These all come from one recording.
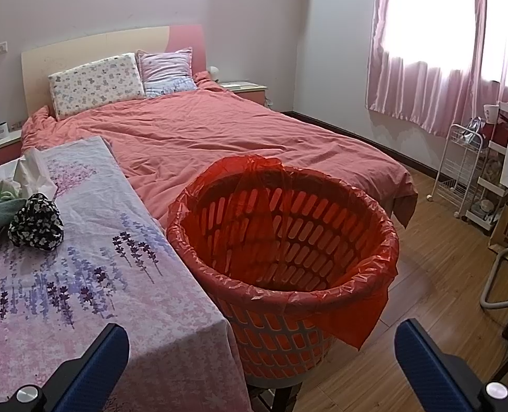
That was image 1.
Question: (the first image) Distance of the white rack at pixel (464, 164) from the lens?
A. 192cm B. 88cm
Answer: A

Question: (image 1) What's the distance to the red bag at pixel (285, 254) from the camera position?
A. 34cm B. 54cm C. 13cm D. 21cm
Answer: B

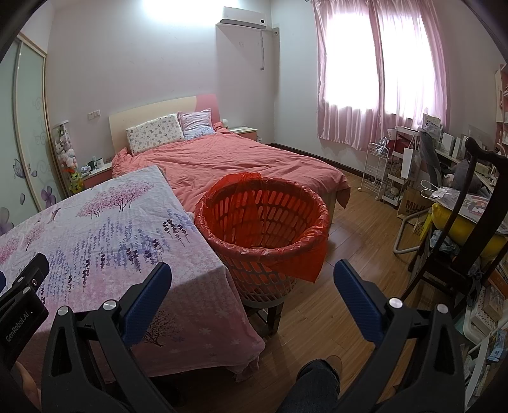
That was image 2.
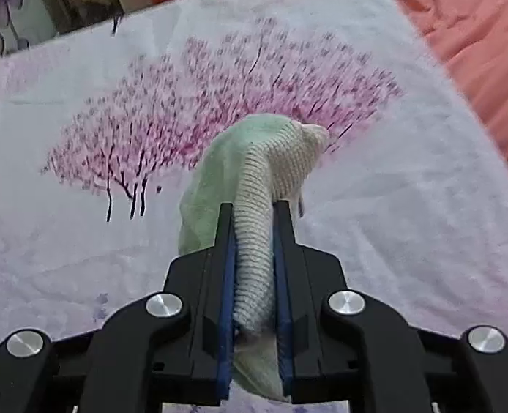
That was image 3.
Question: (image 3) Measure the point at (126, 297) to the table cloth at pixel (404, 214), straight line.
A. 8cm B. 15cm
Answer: B

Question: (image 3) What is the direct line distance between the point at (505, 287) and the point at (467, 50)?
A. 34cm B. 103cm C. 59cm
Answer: C

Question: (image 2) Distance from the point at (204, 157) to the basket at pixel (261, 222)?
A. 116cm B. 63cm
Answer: A

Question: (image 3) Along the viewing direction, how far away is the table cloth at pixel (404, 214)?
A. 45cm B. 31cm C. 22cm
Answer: C

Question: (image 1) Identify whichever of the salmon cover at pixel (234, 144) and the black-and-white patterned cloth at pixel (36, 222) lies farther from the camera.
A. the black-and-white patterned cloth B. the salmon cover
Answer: B

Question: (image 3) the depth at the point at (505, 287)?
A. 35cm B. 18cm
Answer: B

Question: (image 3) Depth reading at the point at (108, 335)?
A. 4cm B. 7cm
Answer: B

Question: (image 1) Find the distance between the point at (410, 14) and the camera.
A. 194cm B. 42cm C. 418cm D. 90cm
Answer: A

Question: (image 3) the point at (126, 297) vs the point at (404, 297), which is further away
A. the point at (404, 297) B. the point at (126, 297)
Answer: B

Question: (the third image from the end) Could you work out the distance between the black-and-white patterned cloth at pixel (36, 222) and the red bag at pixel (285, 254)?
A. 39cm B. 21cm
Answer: A

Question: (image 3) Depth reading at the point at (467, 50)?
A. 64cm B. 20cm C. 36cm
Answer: A

